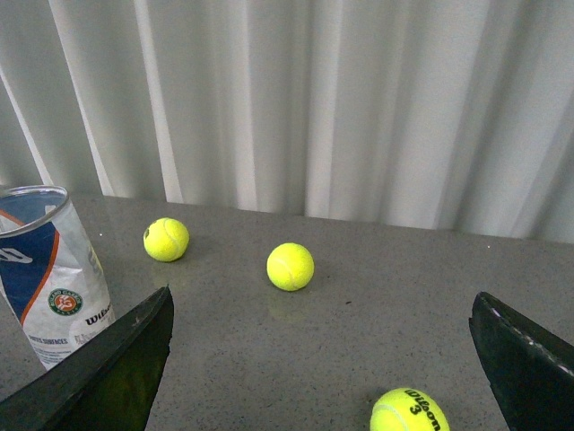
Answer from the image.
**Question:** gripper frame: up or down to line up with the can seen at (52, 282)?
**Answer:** Down.

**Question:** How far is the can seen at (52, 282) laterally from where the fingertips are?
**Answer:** 203 millimetres to the left.

